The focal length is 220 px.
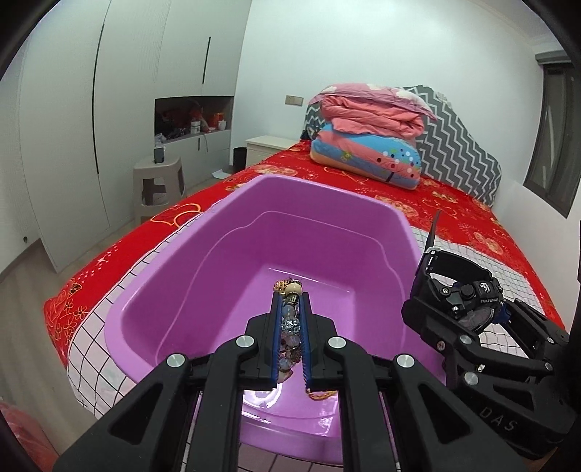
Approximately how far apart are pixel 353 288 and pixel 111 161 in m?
1.540

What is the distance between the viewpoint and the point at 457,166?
4.562 feet

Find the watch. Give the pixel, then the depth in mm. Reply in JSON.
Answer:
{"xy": [461, 291], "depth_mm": 102}

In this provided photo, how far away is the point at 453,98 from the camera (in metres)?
1.220

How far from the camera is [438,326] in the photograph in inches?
3.60

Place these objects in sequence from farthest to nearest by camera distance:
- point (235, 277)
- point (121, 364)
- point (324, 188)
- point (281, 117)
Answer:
1. point (281, 117)
2. point (324, 188)
3. point (235, 277)
4. point (121, 364)

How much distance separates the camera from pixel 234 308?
0.352 m

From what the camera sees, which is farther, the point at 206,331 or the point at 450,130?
the point at 450,130

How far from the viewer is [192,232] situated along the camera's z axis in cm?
20.6

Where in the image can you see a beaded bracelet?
(291, 327)

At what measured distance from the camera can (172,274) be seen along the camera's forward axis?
181mm

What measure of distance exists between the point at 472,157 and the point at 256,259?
1.963 meters

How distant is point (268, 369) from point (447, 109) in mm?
2059

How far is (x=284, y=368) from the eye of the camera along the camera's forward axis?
0.332 feet

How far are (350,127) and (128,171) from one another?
145.0cm

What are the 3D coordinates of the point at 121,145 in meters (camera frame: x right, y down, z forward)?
(-1.108, -0.640, 1.041)

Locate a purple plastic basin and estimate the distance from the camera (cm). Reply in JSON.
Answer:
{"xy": [203, 254], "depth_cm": 23.4}

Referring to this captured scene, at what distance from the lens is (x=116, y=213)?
119.8cm

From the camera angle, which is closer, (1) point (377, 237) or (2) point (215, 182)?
(1) point (377, 237)

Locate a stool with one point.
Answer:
(158, 182)

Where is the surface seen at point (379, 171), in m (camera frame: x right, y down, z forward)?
(0.471, -0.380, 1.081)
